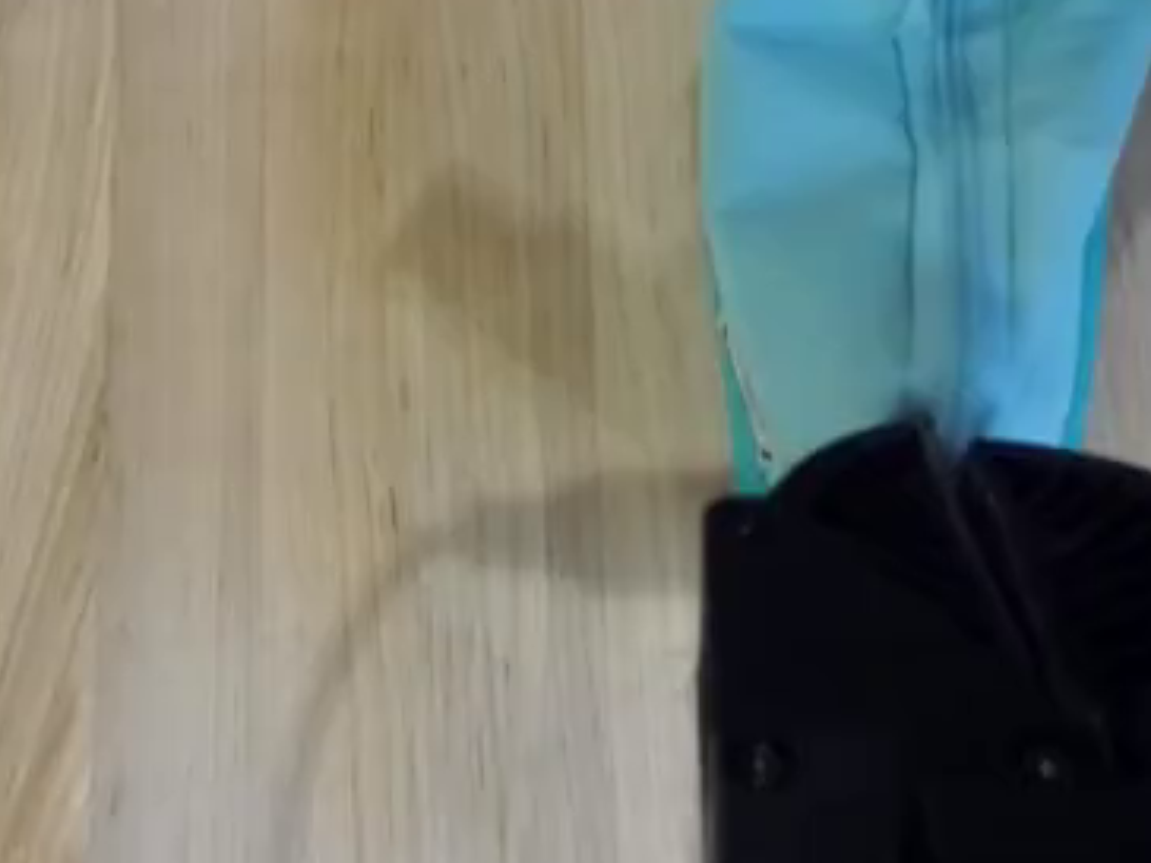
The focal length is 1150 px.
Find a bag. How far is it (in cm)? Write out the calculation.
Location: (924, 153)
Endpoints: (702, 127), (1112, 183)
Size in pixels = √((1112 - 702)² + (183 - 127)²) = 414 px
Actual size ≈ 7.9 cm
Depth = focal length · actual size / size in pixels = 1150 · 7.9 / 414 = 21.9 cm
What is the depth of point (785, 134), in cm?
22.1
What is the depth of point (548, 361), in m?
0.301
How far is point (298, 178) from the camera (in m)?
0.321
